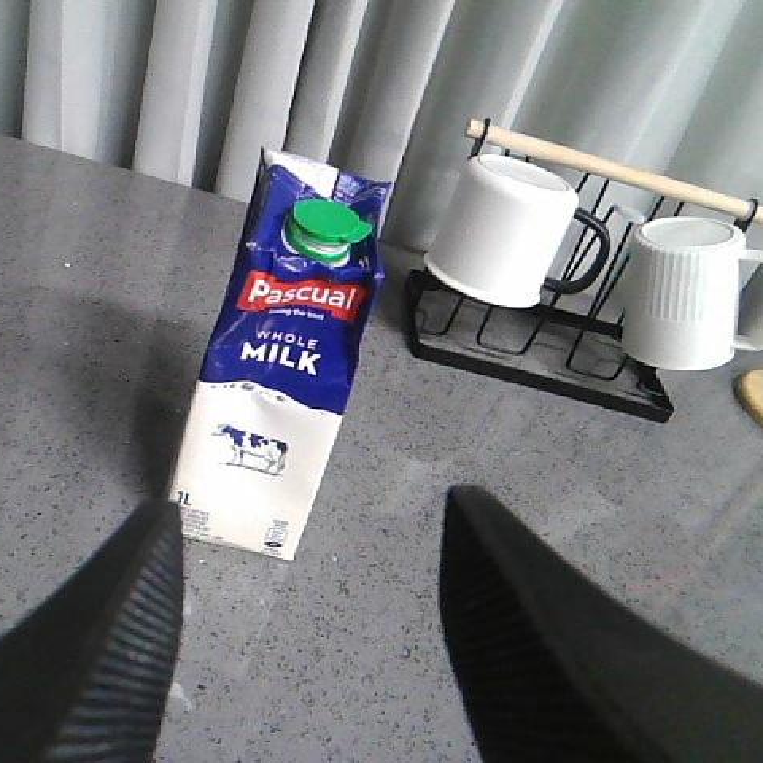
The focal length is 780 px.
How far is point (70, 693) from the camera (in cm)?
7.0
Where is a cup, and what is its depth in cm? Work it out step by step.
Position in the image: (681, 278)
Opposite edges: (703, 218), (703, 369)
Size in pixels = 369 - 218 = 151 px
Real size ≈ 11.4 cm
Distance from the camera = focal length · real size / size in pixels = 780 · 11.4 / 151 = 58.9 cm
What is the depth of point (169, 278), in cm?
62.5
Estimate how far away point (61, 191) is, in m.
0.69
